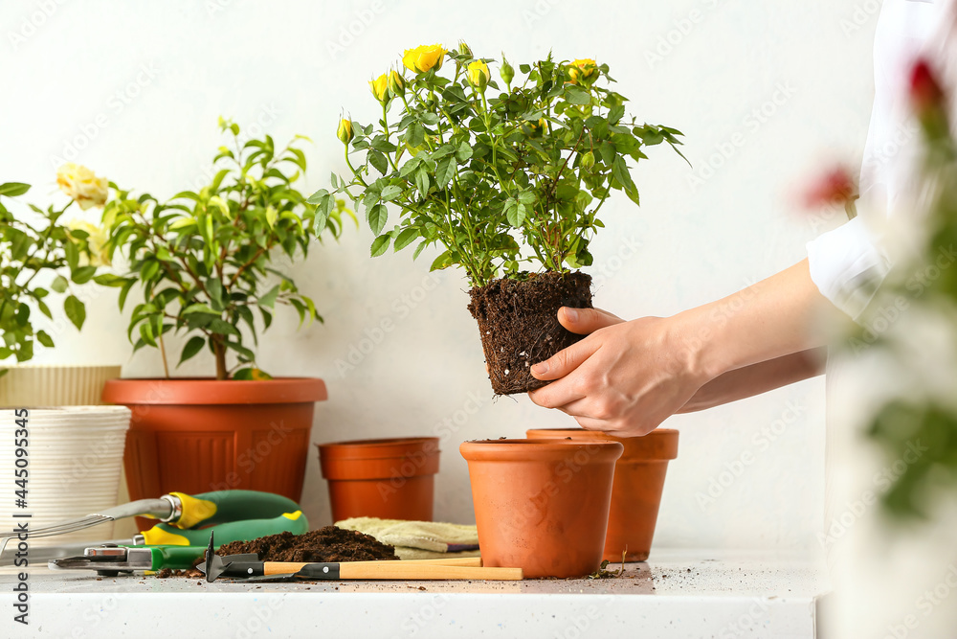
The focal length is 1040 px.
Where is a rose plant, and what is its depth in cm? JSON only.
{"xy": [497, 184], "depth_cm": 83.8}
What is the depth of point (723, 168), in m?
1.11
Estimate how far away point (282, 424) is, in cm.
104.5
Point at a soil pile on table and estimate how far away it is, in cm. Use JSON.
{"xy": [314, 547], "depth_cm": 83.2}
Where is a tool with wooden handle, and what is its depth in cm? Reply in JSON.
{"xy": [351, 569], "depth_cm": 80.0}
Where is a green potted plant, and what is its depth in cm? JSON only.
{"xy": [218, 321], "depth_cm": 107.6}
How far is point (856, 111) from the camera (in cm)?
108.3
